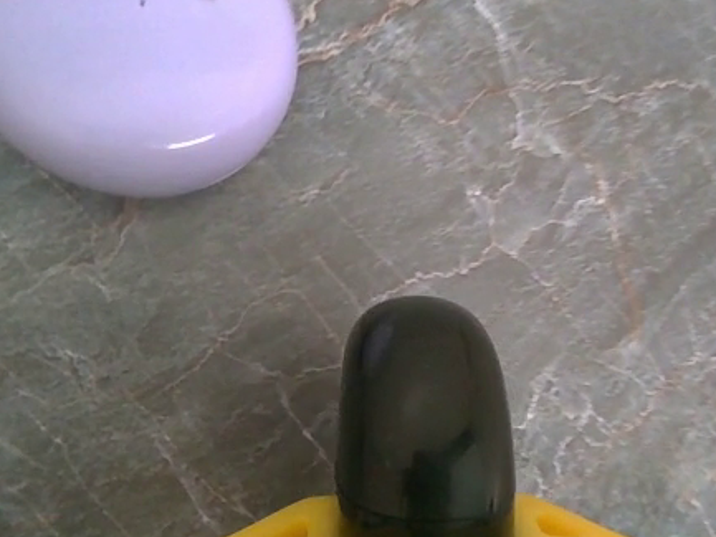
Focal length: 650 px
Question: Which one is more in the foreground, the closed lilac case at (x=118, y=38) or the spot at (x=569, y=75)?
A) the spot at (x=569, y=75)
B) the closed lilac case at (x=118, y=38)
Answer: B) the closed lilac case at (x=118, y=38)

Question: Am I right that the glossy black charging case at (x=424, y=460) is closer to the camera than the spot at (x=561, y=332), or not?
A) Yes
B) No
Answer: A) Yes

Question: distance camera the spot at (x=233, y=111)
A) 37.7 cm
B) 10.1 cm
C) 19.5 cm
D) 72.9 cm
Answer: B) 10.1 cm

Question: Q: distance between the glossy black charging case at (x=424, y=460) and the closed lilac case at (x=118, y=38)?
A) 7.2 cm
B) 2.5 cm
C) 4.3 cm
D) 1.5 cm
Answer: A) 7.2 cm

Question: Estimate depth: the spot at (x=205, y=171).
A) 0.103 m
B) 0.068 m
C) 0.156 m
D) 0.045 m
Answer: A) 0.103 m

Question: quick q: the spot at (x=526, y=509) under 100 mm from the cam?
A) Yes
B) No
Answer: A) Yes

